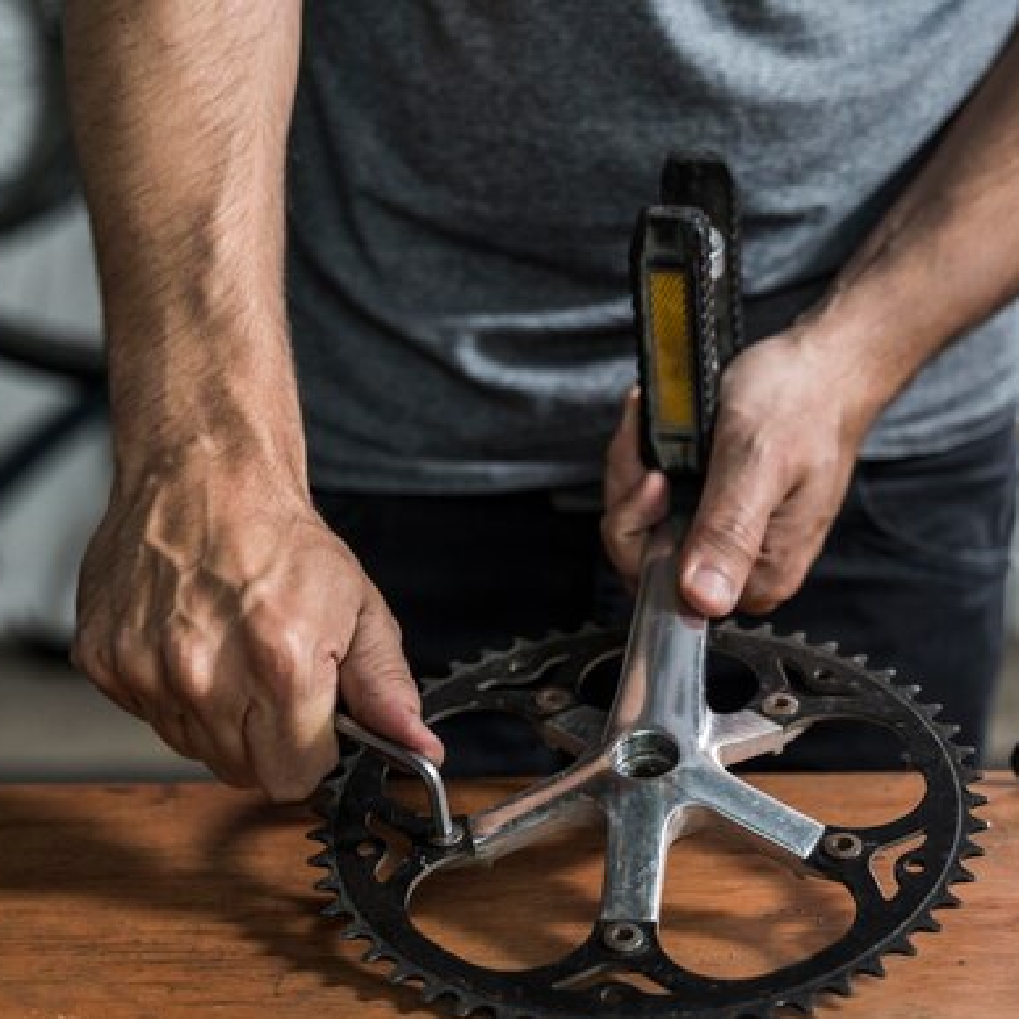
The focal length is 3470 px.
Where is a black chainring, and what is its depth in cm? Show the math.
Position in the image: (650, 962)
Edges: (319, 883), (980, 820)
Apparent span = √((980 - 319)² + (883 - 820)²) = 664 px
True span ≈ 20.5 cm
Depth = focal length × true span / apparent span = 3470 × 20.5 / 664 = 107.1 cm
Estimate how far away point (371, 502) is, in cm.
130.6
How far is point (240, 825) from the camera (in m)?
1.14
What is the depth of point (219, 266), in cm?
114.7
